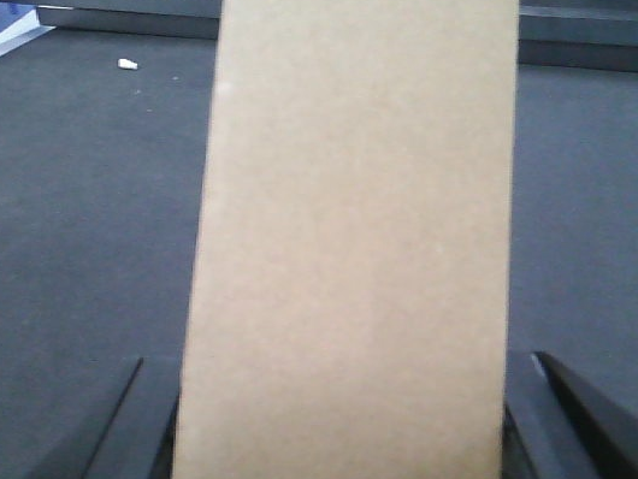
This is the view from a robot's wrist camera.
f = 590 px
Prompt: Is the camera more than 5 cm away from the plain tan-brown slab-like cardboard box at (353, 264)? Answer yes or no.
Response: yes

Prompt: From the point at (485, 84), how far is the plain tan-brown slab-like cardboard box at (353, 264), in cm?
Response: about 3.5 cm

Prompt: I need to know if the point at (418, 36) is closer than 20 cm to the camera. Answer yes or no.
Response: yes

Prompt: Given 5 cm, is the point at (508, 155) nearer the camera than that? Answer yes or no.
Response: no

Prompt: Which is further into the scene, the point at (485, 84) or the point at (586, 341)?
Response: the point at (586, 341)

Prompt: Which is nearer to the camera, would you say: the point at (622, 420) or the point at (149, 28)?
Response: the point at (622, 420)

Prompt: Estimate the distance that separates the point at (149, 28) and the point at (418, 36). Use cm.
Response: about 113.9 cm

